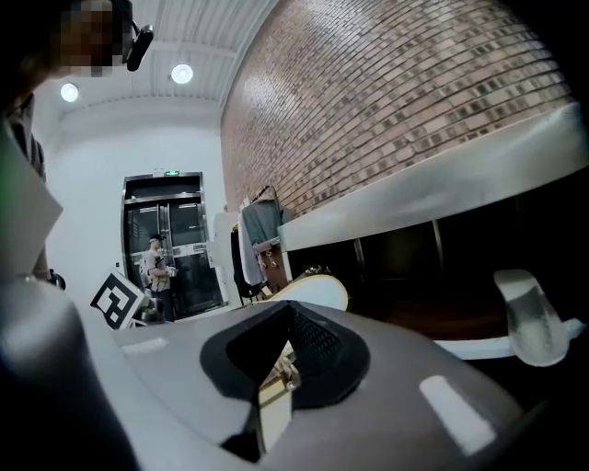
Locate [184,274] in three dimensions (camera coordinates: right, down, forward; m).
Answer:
(-2.338, 0.891, 2.539)

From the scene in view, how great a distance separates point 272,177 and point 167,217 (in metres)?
2.880

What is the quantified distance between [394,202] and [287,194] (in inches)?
43.47

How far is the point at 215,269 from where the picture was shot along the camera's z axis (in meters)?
2.833

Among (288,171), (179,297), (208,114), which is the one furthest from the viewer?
(208,114)

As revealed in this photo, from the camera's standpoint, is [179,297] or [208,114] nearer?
[179,297]

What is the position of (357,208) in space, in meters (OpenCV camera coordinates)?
(0.115, -0.045, 0.226)

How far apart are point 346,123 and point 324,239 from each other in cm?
80.9

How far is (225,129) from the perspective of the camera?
2878 millimetres

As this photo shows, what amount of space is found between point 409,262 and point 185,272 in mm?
3581

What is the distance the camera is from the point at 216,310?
257.4cm

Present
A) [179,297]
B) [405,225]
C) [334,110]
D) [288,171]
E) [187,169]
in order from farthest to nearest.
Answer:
[187,169], [179,297], [288,171], [334,110], [405,225]

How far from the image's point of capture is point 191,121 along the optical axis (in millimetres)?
2929

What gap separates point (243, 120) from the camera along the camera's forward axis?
188.6 cm

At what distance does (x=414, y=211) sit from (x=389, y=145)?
2.034 ft

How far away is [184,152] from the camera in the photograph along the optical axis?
2.763m

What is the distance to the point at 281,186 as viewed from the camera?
4.197 feet

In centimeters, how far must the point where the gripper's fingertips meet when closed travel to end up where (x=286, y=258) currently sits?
30.4

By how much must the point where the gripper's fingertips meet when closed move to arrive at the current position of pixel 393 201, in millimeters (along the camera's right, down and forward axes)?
(159, -102, 70)

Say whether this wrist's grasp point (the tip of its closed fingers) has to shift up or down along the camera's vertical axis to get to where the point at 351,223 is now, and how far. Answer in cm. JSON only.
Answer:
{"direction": "up", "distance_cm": 7.3}

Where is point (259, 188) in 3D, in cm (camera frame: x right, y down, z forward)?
(-38.7, -56.7, 164.5)

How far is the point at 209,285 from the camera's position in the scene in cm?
278.8

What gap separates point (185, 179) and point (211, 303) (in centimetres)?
303.5

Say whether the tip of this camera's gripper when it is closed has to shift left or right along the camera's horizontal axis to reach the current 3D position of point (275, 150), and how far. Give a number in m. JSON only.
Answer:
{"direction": "left", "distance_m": 0.152}

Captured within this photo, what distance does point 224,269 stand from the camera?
2.154 meters
